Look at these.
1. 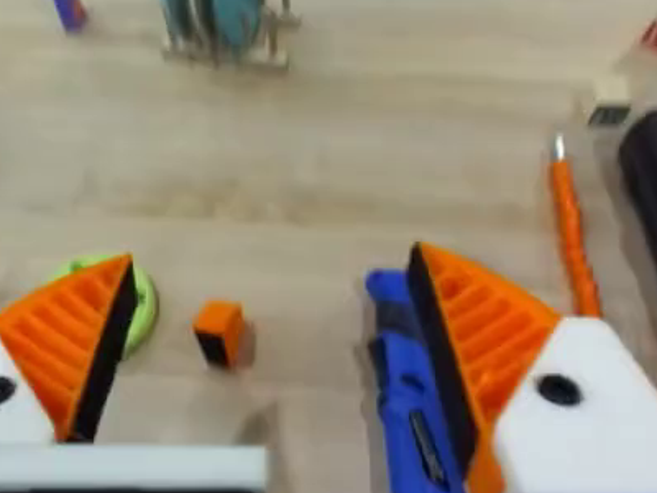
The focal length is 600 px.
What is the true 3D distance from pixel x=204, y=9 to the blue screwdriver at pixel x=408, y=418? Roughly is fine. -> ~383 millimeters.
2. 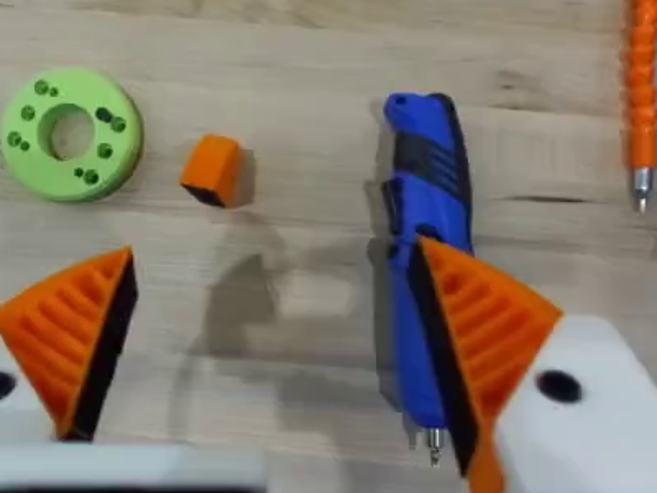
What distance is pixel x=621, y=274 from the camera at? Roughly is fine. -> ~416 millimeters.
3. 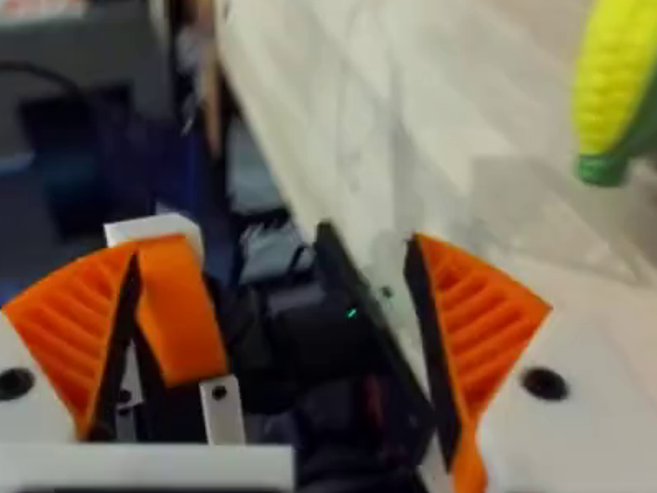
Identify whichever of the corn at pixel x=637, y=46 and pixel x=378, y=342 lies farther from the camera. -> Pixel x=378, y=342.
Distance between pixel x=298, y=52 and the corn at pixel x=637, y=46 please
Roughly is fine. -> ~380 millimeters.
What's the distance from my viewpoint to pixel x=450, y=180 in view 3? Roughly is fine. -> ~331 millimeters.
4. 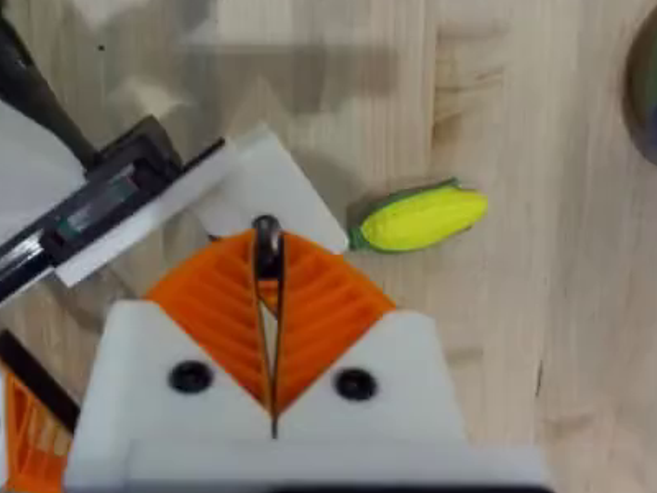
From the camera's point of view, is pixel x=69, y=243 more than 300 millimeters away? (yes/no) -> No.
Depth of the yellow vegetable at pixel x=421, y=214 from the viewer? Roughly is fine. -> ~389 millimeters.
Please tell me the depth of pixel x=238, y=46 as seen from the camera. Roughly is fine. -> ~366 millimeters.
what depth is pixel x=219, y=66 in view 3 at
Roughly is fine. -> ~1329 millimeters.
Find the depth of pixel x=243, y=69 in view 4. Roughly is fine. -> ~371 millimeters.
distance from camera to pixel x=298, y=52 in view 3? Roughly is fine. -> ~517 millimeters.
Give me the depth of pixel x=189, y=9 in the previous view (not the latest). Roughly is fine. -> ~1469 millimeters.
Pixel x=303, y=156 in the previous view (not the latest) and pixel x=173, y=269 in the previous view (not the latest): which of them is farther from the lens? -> Pixel x=303, y=156 in the previous view (not the latest).
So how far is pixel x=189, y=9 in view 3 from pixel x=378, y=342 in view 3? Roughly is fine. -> ~1280 millimeters.
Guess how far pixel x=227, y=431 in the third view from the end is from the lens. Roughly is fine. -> ~392 millimeters.
